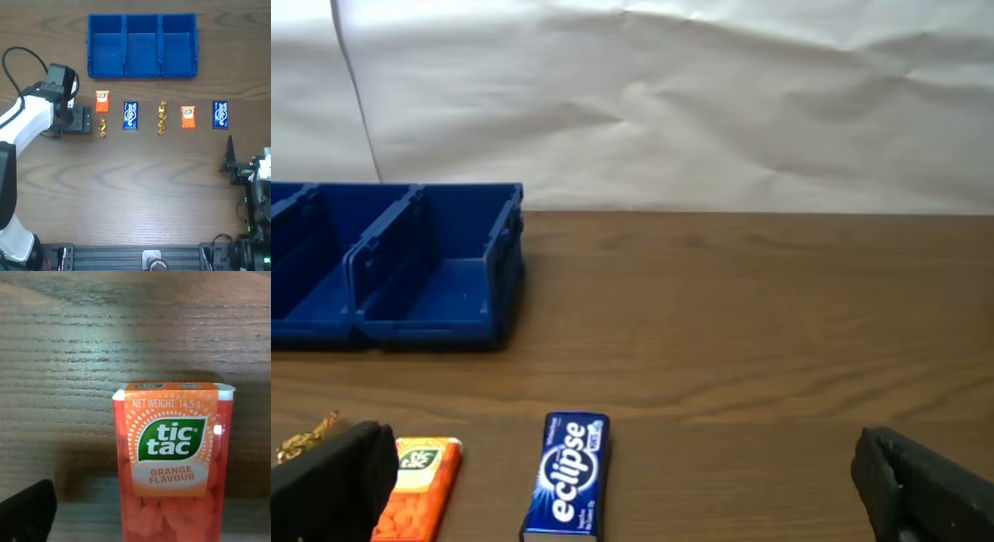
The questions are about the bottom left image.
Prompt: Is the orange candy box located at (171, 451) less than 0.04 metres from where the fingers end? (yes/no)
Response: Yes.

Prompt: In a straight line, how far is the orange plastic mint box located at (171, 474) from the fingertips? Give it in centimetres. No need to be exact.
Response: About 2 centimetres straight-line.

